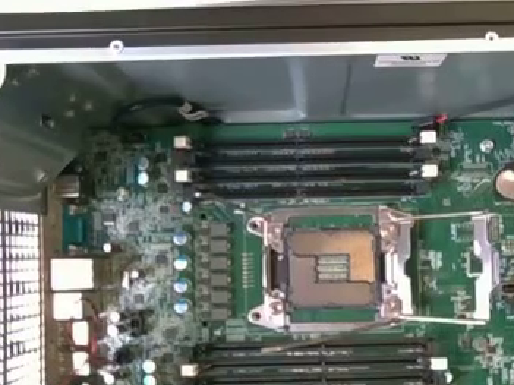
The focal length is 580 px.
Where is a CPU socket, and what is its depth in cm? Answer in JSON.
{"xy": [333, 258], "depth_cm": 35.7}
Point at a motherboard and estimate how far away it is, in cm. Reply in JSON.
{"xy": [306, 283], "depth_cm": 35.6}
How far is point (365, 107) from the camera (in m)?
0.33
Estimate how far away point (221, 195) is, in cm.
35.9
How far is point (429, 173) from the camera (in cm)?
34.3
